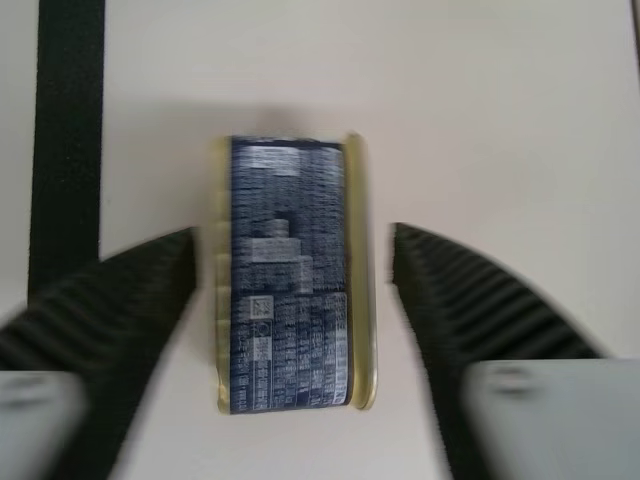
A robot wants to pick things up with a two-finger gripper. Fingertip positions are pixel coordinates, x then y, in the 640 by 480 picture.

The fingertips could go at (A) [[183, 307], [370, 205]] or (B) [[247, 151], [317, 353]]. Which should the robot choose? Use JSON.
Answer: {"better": "A", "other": "finger_hits_object"}

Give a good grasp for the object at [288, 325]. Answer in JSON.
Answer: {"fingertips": [[183, 272], [373, 265]]}

